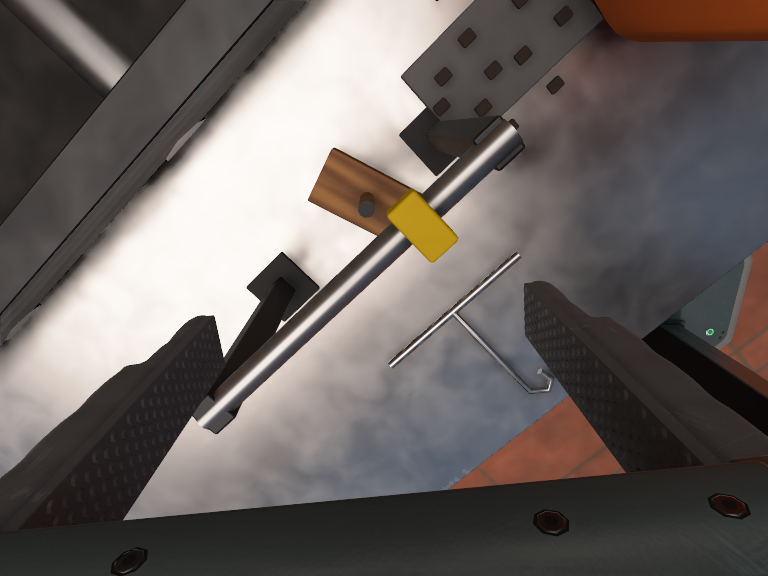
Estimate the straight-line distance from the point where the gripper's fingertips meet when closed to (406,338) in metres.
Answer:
0.387

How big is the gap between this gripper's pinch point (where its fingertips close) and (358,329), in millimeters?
380

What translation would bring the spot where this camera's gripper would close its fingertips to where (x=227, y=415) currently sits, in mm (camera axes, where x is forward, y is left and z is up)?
(105, 94, -66)

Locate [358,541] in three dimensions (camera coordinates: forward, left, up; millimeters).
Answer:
(67, 4, -35)

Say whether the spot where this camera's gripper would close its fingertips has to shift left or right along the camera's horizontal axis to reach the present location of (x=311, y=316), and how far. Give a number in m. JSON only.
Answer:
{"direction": "left", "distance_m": 0.038}

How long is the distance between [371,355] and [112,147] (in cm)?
34.6

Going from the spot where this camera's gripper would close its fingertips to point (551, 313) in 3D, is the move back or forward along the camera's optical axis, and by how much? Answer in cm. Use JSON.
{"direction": "back", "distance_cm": 3.7}

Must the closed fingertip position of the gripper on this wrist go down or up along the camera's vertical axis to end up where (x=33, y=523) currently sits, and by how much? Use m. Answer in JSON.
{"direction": "down", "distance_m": 0.031}

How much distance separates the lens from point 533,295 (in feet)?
0.624

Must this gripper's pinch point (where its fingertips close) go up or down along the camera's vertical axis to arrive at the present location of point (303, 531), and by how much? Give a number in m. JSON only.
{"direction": "down", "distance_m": 0.019}

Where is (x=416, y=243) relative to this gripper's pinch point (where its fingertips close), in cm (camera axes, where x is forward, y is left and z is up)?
(5.0, -2.2, 3.9)

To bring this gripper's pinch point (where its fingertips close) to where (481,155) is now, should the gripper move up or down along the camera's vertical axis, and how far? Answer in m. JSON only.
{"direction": "up", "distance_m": 0.088}

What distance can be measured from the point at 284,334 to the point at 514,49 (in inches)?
14.76

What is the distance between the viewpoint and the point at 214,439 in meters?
0.628

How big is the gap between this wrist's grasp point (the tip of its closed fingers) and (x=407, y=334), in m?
0.385

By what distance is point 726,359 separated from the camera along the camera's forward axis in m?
1.052

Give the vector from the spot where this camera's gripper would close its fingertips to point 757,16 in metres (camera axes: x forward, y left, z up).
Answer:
(0.092, -0.234, 0.182)

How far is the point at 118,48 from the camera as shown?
0.472 m

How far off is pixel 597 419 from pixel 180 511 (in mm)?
677

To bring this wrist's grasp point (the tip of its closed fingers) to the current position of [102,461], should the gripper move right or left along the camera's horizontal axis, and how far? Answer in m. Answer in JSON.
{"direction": "left", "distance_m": 0.064}
